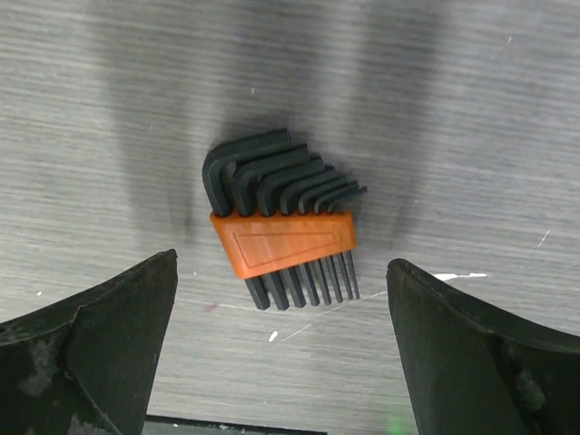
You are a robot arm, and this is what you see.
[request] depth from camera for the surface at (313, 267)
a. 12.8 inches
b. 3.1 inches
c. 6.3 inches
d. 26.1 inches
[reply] c
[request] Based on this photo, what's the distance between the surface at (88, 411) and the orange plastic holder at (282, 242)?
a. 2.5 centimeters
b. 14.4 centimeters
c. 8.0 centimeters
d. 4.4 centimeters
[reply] c
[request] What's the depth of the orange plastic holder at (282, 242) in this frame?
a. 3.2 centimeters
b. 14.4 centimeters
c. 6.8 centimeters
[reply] b
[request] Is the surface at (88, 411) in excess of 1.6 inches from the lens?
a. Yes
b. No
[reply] a
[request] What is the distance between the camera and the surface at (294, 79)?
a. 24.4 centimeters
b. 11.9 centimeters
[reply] b
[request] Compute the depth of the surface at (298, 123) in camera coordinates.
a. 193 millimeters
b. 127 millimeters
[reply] b
